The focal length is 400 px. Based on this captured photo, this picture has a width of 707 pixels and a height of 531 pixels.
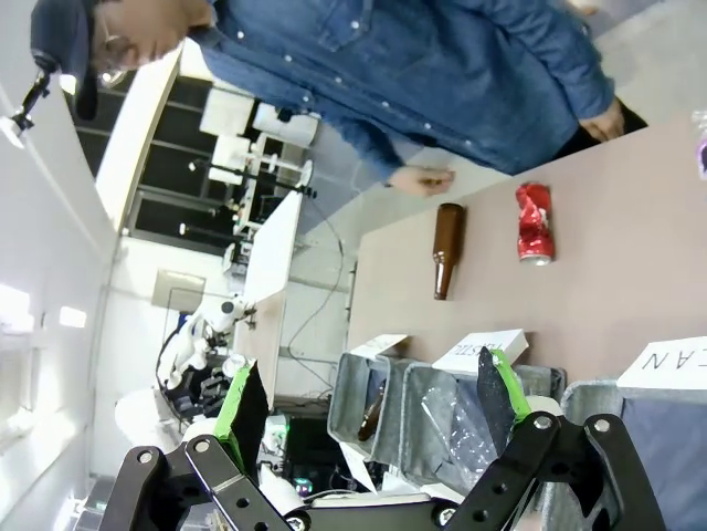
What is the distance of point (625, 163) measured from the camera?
0.432m

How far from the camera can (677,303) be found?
13.55 inches

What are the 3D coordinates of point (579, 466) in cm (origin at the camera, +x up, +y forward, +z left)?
(-5.0, 8.6, -6.2)

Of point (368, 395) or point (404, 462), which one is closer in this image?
point (404, 462)

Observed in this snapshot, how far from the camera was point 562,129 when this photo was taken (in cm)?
54.3

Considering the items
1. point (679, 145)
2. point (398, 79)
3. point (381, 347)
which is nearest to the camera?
point (679, 145)

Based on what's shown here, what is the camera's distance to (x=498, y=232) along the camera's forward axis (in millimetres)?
652

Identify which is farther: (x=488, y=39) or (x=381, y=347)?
(x=381, y=347)

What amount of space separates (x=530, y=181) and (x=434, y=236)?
0.218 meters

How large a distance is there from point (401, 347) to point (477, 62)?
58.1 centimetres

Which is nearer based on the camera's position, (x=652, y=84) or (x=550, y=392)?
(x=550, y=392)

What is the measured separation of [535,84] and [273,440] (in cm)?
160.1

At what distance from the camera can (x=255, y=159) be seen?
3.739 meters

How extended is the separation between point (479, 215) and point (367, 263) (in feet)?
1.446

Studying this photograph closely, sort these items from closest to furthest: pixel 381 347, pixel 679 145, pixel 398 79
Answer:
pixel 679 145
pixel 398 79
pixel 381 347

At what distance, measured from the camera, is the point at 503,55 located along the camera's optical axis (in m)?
0.471

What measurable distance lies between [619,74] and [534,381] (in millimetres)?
1281

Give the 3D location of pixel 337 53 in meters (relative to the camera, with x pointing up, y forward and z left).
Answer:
(0.292, 0.477, 0.010)

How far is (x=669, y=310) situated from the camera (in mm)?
352

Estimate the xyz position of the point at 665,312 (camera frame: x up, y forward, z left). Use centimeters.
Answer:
(-4.2, 35.8, -36.8)

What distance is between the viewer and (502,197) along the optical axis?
657 mm

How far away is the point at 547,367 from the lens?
1.571 feet

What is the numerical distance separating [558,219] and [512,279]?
12.4cm
